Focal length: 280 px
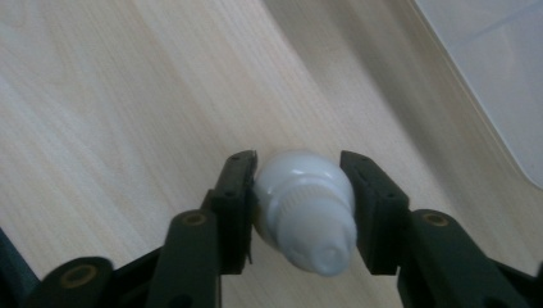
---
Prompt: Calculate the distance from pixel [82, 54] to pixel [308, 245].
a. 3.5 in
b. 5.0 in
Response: b

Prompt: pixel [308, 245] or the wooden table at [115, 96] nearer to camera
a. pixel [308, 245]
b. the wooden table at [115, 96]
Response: a

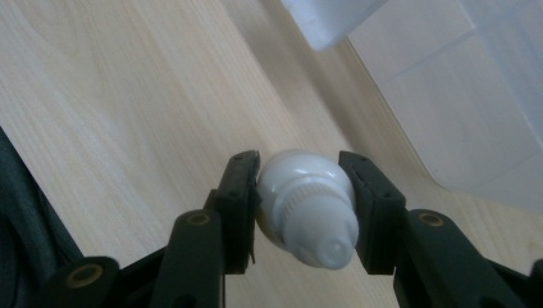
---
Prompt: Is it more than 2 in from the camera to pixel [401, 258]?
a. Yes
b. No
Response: a

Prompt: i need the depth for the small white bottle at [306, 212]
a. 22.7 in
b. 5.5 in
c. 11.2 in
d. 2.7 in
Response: d

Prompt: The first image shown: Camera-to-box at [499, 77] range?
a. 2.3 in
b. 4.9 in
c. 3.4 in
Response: b

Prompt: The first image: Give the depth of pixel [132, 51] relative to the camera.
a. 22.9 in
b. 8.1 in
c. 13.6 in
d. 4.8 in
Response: d

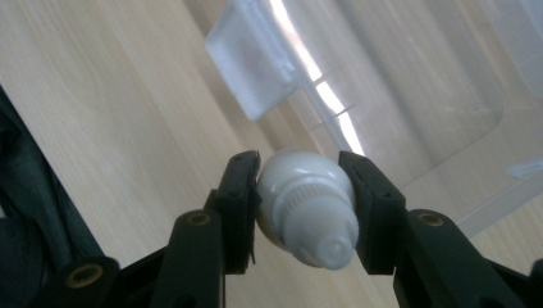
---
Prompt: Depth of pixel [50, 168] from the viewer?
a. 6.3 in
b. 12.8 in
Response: b

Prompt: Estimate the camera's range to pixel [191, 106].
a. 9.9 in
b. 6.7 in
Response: a

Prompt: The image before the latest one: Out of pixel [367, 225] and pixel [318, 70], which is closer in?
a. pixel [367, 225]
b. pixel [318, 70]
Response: a

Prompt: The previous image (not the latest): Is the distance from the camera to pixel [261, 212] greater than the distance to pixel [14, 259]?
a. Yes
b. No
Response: b

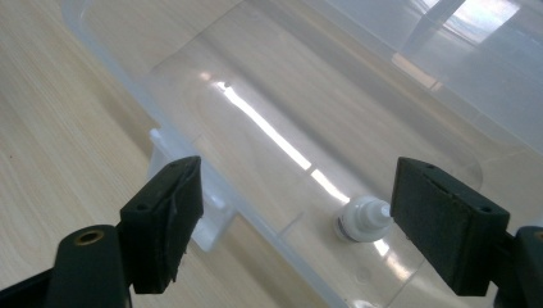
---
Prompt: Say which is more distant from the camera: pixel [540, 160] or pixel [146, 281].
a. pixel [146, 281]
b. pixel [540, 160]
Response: b

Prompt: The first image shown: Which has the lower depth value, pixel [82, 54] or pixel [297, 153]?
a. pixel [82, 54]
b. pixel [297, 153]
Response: b

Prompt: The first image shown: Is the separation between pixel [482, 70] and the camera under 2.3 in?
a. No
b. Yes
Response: a

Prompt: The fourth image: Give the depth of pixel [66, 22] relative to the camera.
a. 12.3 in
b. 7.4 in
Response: a

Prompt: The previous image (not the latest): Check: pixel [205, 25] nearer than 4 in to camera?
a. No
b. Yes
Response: a

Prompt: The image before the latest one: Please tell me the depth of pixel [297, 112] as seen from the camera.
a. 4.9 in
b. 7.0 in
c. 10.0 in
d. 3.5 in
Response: c

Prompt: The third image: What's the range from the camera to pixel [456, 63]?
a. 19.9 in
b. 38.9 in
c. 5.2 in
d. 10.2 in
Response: d

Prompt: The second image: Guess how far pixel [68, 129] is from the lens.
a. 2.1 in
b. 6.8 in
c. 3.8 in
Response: b

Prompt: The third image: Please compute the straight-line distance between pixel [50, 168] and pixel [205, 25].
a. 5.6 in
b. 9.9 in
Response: b

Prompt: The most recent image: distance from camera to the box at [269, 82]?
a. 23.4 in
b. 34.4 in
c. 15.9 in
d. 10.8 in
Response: d

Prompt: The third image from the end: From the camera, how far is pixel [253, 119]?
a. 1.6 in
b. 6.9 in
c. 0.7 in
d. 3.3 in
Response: b

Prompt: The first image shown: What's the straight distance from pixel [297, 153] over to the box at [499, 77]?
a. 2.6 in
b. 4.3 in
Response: b

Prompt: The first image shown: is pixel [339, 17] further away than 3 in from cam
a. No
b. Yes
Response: b

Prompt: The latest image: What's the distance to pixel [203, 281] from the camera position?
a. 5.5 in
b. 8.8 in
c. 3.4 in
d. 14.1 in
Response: b

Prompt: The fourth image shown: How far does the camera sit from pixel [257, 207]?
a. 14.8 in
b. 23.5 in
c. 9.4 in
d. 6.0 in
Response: c

